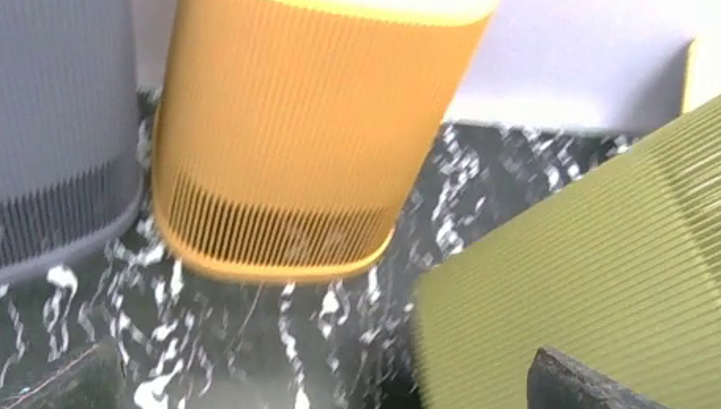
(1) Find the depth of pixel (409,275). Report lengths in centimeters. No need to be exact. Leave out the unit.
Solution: 70
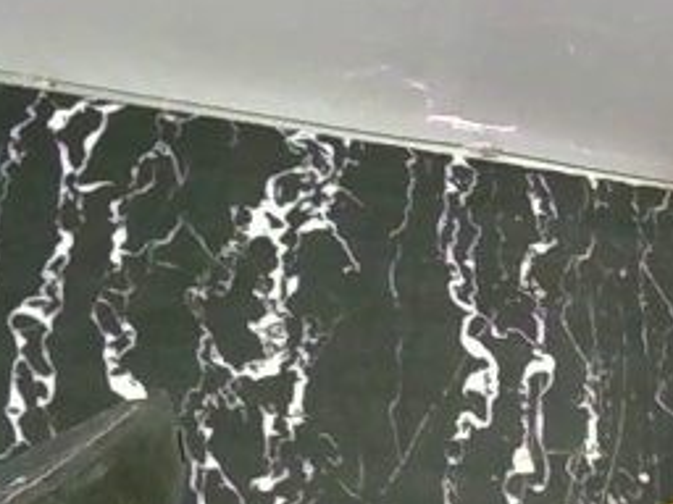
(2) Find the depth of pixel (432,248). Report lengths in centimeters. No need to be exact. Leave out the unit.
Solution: 80
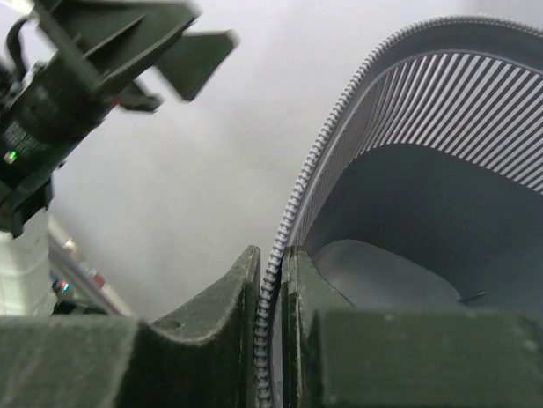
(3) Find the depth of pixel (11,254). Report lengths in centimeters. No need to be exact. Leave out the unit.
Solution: 39
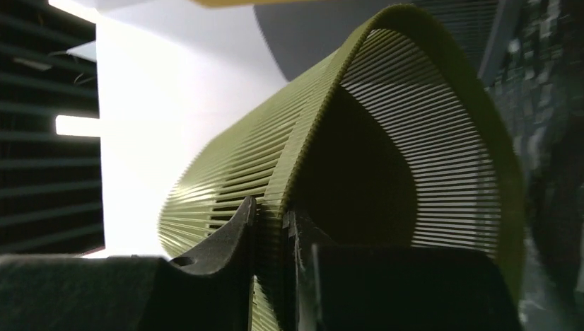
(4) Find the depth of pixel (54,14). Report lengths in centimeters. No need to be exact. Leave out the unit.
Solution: 182
